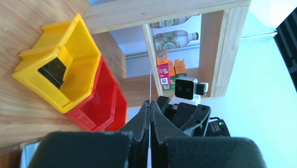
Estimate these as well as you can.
### Guess how far the yellow bin seen at 75,45 is from the lens.
38.3 cm

### Which of the spot at 53,16 or the spot at 123,86 is the shorter distance from the camera?
The spot at 53,16

### Give the 3D distance separating the yellow bin seen at 75,45 and the spot at 101,28.
8.5 cm

### How far away from the viewer does the spot at 284,16 sit?
77.6 cm

### How far into the scene is the spot at 71,84, counting from the camera?
35.1 cm

### How far is the spot at 101,28 from me, looking through this camera?
41.3 cm

